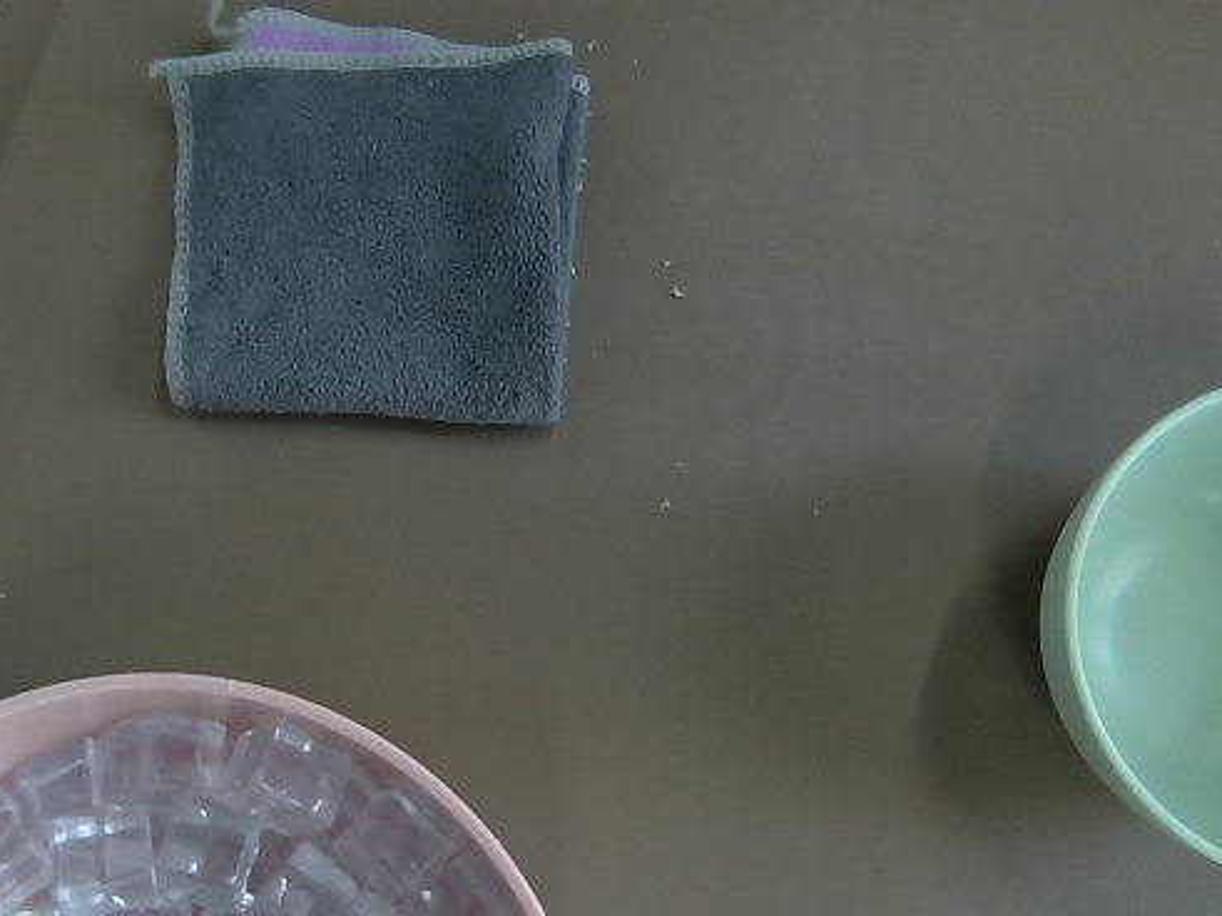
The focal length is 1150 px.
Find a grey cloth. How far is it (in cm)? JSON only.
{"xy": [379, 187], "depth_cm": 36.4}
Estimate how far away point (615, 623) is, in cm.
35.6
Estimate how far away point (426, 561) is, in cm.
36.0
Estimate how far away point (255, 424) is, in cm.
36.6
